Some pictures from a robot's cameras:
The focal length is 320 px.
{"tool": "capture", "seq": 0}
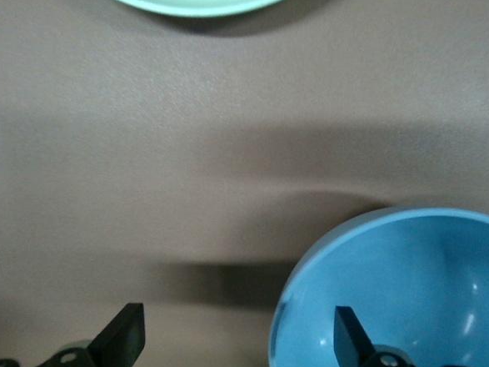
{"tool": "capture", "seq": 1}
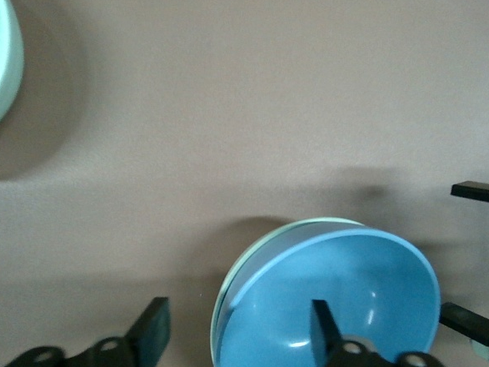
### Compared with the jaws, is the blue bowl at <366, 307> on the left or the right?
right

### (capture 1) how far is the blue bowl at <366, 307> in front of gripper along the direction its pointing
55 millimetres

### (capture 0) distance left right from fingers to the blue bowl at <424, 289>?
108 millimetres to the right

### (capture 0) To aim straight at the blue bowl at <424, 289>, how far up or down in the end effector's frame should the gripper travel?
8 millimetres up

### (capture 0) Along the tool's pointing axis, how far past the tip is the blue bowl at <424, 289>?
27 millimetres

